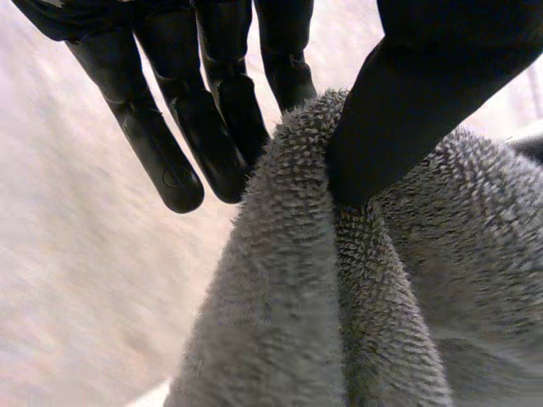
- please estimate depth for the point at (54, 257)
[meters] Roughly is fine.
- approximately 0.56 m
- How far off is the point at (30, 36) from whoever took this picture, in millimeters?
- approximately 571 mm
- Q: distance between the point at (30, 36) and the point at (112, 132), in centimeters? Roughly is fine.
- approximately 20 cm
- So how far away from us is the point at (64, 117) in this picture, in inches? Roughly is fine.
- approximately 23 in
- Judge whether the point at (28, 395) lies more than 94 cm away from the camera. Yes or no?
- no
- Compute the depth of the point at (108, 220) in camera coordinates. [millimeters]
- approximately 613 mm
